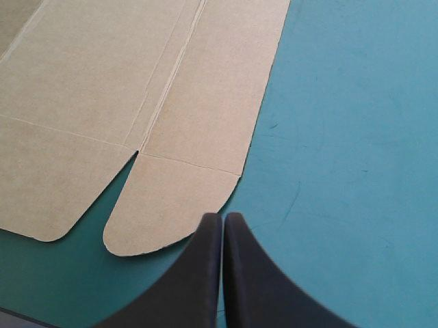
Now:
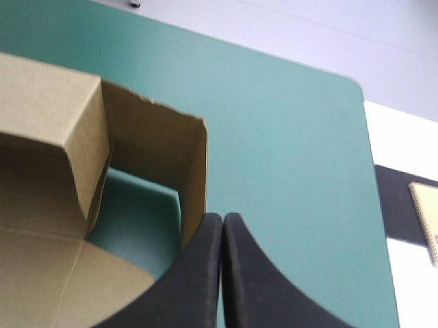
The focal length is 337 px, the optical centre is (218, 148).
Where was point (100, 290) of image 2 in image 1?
[195, 101]
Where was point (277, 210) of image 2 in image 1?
[418, 23]
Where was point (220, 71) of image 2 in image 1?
out of view
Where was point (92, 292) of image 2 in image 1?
[186, 101]
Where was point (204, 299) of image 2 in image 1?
on the gripper
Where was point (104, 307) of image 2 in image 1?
[199, 116]
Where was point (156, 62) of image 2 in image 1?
out of view
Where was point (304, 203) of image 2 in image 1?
out of view
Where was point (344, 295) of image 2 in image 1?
out of view
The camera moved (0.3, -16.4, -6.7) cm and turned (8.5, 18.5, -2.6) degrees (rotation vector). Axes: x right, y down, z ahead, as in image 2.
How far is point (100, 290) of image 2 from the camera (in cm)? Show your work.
In image 1: (195, 101)
Lens distortion: small
Corrected for the turn = (195, 101) rotated by (-8.5, -18.5, 2.6) degrees = (81, 146)
Parallax in y = 146 − 290 = -144 px
Pixels from centre = 146 − 148 = -2 px
Depth = (focal length × move down − pixels from centre × move ahead) ÷ parallax = (337 × (-16.4) − (-2) × (-6.7)) ÷ (-144) = (-5526.8 − 13.4) ÷ (-144) = -5540.2 ÷ (-144) = 38.5 cm
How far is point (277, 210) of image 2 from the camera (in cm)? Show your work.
In image 1: (418, 23)
Lens distortion: small
Corrected for the turn = (418, 23) rotated by (-8.5, -18.5, 2.6) degrees = (290, 94)
Parallax in y = 94 − 210 = -116 px
Pixels from centre = 94 − 148 = -54 px
Depth = (focal length × move down − pixels from centre × move ahead) ÷ parallax = (337 × (-16.4) − (-54) × (-6.7)) ÷ (-116) = (-5526.8 − 361.8) ÷ (-116) = -5888.6 ÷ (-116) = 50.8 cm
